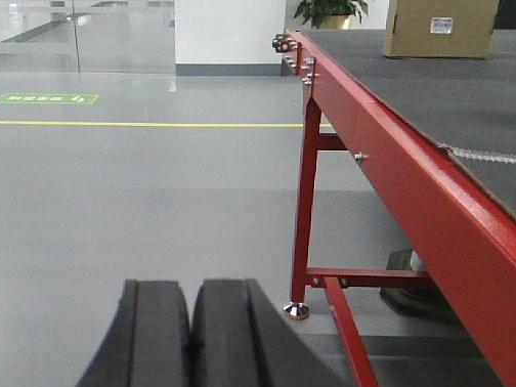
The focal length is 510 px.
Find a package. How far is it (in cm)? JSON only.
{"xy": [431, 23], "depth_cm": 106.7}
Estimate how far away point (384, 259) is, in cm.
176.9
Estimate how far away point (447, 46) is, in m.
1.077
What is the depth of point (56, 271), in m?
1.702
